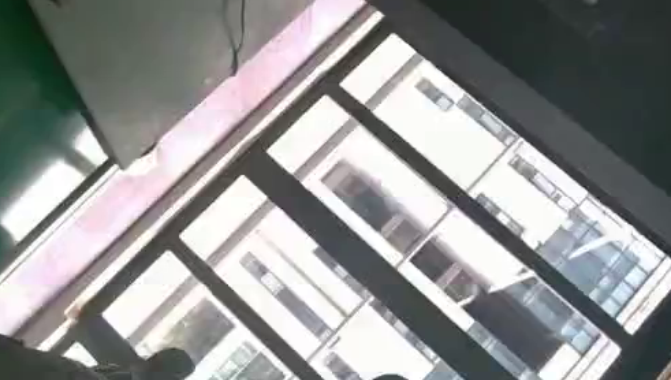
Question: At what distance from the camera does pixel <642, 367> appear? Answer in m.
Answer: Roughly 1.266 m.

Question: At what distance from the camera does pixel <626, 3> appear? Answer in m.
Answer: Roughly 0.393 m.

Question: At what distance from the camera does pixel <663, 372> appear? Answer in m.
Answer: Roughly 1.256 m.

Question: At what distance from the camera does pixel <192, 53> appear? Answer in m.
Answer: Roughly 0.647 m.

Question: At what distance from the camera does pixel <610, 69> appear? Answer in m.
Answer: Roughly 0.379 m.

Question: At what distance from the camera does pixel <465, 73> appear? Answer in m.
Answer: Roughly 0.405 m.

